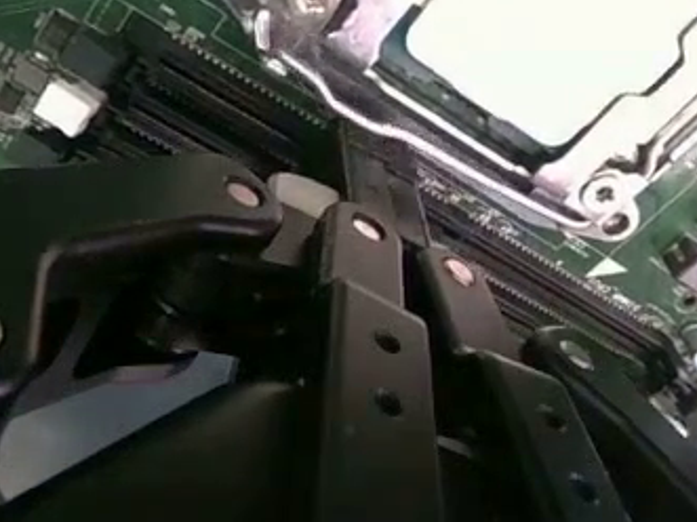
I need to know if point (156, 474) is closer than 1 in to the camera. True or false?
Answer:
False
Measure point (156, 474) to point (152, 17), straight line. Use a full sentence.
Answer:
The distance separating point (156, 474) and point (152, 17) is roughly 3.6 in.
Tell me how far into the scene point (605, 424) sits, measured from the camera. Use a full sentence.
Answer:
Measured from the camera, point (605, 424) is 4.5 in away.
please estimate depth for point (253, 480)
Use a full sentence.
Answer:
The camera is separated from point (253, 480) by 3.1 in.
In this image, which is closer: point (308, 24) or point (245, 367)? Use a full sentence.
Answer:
In this photo, of point (308, 24) and point (245, 367), the one closer to the camera is point (245, 367).
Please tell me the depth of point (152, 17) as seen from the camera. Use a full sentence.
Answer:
From the viewpoint of this photo, point (152, 17) is 5.5 in away.
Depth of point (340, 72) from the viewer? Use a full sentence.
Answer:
Relative to the camera, point (340, 72) sits at a depth of 5.8 in.
